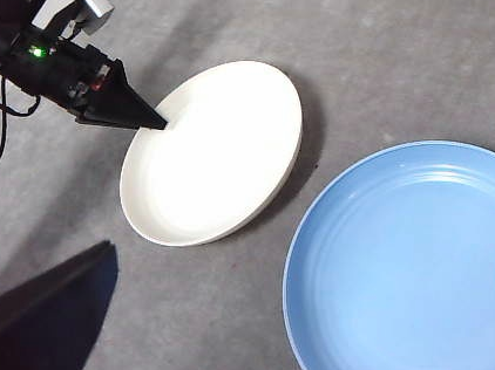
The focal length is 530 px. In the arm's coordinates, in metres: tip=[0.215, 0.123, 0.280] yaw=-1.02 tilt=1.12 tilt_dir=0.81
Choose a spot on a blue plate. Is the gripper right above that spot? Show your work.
Blue plate: at (429, 279)
Spot straight below the gripper: below the image
Error right in the image ≈ -0.032 m
Error up in the image ≈ 0.098 m
Image right, in the arm's axes = (cos(yaw), sin(yaw)) = (cos(-1.02), sin(-1.02)) = (0.523, -0.852)
Image up, in the arm's axes = (-sin(yaw), cos(yaw)) = (0.852, 0.523)
Move = error right · image right + error up · image up = -0.032 · (0.523, -0.852) + 0.098 · (0.852, 0.523) = (0.067, 0.079) m
Goal = tip + move = (0.215, 0.123) + (0.067, 0.079) = (0.282, 0.202) m
Length of the move = √(0.067² + 0.079²) = 0.104 m
Lined up (within 0.02 m)? 0.104 ≥ 0.02, so no
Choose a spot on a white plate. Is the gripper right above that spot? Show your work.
White plate: at (214, 153)
Spot straight below the gripper: below the image
Error right in the image ≈ -0.223 m
Error up in the image ≈ 0.256 m
Image right, in the arm's axes = (cos(yaw), sin(yaw)) = (cos(-1.02), sin(-1.02)) = (0.523, -0.852)
Image up, in the arm's axes = (-sin(yaw), cos(yaw)) = (0.852, 0.523)
Move = error right · image right + error up · image up = -0.223 · (0.523, -0.852) + 0.256 · (0.852, 0.523) = (0.101, 0.324) m
Goal = tip + move = (0.215, 0.123) + (0.101, 0.324) = (0.316, 0.447) m
Length of the move = √(0.101² + 0.324²) = 0.339 m
Lined up (within 0.02 m)? 0.339 ≥ 0.02, so no
